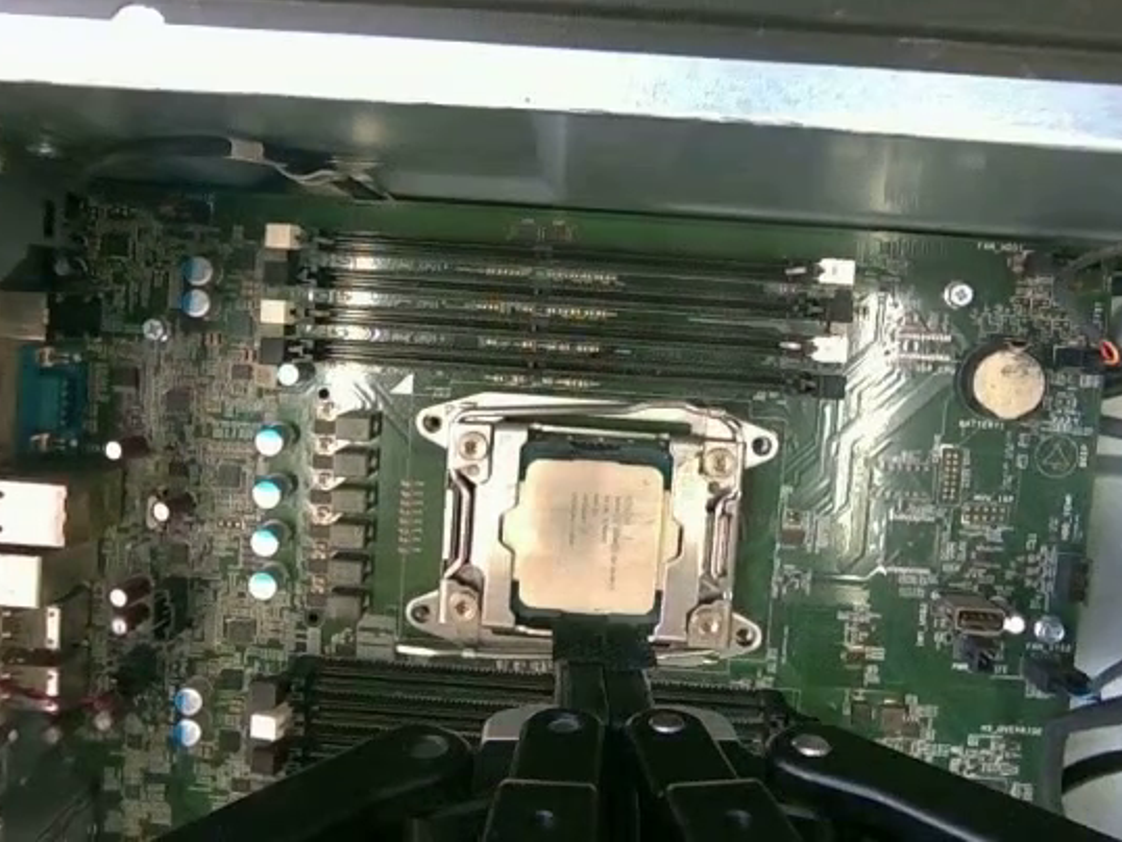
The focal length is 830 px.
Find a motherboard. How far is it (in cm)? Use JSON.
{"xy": [407, 434], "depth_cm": 24.0}
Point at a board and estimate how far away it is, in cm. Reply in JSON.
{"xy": [897, 497], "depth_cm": 23.8}
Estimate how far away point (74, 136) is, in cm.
18.0
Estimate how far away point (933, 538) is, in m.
0.238
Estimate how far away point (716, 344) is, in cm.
23.5
